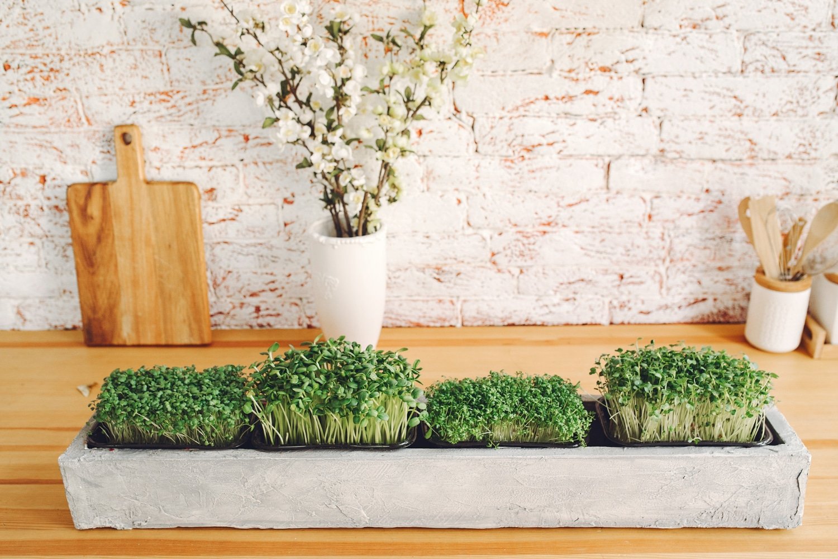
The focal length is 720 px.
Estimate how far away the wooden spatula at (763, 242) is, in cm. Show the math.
Edge pixels: (761, 196), (773, 278)
Actual size ≈ 17.9 cm
Size in pixels = √((773 - 761)² + (278 - 196)²) = 83 px
Distance = focal length · actual size / size in pixels = 720 · 17.9 / 83 = 155.3 cm
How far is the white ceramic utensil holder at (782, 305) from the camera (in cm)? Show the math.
Edge pixels: (782, 280), (770, 352)
Actual size ≈ 15.7 cm
Size in pixels = √((782 - 770)² + (352 - 280)²) = 73 px
Distance = focal length · actual size / size in pixels = 720 · 15.7 / 73 = 154.8 cm
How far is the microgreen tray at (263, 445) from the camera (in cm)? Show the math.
Edge pixels: (250, 437), (416, 437)
Actual size ≈ 24.6 cm
Size in pixels = 416 - 250 = 166 px
Distance = focal length · actual size / size in pixels = 720 · 24.6 / 166 = 106.7 cm
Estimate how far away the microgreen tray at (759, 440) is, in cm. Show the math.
Edge pixels: (597, 421), (775, 440)
Actual size ≈ 26.6 cm
Size in pixels = √((775 - 597)² + (440 - 421)²) = 179 px
Distance = focal length · actual size / size in pixels = 720 · 26.6 / 179 = 107.0 cm
